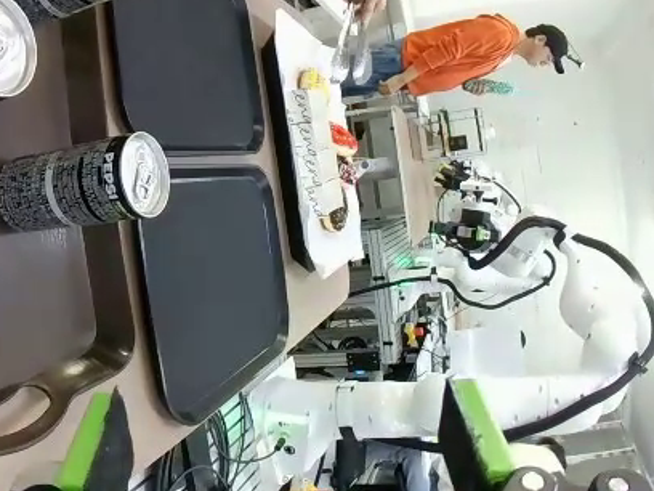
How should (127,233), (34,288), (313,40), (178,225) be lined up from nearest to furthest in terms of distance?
(34,288) → (127,233) → (178,225) → (313,40)

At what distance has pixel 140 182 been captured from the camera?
0.327 meters

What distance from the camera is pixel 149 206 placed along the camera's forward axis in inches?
13.17

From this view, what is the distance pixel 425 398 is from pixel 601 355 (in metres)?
0.339

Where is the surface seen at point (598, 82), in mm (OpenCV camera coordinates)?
(2445, -1390, 4654)

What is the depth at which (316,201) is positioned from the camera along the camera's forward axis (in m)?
0.919

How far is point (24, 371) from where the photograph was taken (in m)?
0.361

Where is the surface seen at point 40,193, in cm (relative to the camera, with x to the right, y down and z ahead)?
(-17.6, -3.1, 32.7)

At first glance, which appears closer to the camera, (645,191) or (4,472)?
(4,472)

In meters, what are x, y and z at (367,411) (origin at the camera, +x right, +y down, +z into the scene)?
(0.082, 0.316, 1.082)

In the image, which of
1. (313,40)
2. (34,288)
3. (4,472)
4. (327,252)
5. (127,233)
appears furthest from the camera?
(313,40)

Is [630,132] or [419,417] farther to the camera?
[630,132]

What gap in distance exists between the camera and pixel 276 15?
0.895 meters

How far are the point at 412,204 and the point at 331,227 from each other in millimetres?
2230

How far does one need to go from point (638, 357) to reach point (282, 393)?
69.7 cm

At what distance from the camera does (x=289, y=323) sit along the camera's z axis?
2.841 feet

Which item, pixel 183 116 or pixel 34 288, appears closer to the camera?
pixel 34 288

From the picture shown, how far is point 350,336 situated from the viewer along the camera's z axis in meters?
3.358

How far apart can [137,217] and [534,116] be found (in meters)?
5.095

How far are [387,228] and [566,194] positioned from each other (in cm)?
246.2

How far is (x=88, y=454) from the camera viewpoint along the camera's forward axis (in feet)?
0.363

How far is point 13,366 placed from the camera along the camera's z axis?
352 mm
